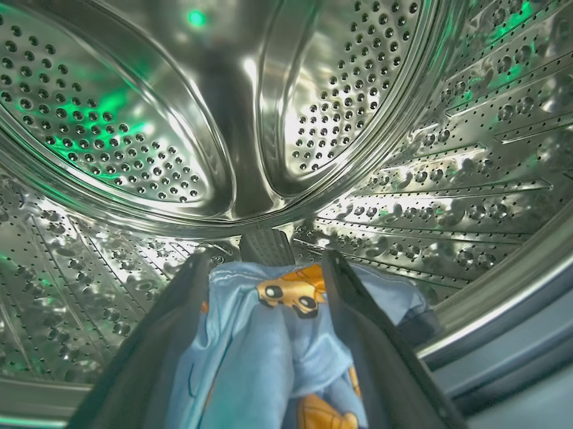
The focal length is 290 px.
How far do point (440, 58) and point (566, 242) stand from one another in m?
0.229

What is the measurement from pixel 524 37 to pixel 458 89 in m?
0.064

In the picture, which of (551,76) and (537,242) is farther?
(551,76)

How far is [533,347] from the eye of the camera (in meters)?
0.123

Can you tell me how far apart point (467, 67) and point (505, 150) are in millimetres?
93

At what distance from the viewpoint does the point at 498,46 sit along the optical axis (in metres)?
0.244

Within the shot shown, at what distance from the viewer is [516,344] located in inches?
5.06

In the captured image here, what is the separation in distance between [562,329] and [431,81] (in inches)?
10.19

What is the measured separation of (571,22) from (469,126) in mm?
96

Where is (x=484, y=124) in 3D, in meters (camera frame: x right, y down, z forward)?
(0.172, -0.078, 0.255)

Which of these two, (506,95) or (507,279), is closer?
(507,279)

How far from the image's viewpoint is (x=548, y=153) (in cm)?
20.7

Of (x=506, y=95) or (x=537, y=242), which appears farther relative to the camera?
(x=506, y=95)

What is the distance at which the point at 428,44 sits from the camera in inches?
11.13

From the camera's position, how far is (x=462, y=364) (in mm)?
139

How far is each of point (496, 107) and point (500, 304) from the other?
18.6 cm

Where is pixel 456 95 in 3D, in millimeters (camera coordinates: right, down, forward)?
(163, -115, 282)

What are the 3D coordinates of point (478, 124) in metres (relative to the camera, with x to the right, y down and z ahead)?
(0.170, -0.079, 0.260)

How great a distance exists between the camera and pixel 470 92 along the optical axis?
0.269m

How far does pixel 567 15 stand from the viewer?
0.191 m

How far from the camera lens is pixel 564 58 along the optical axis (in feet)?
0.651
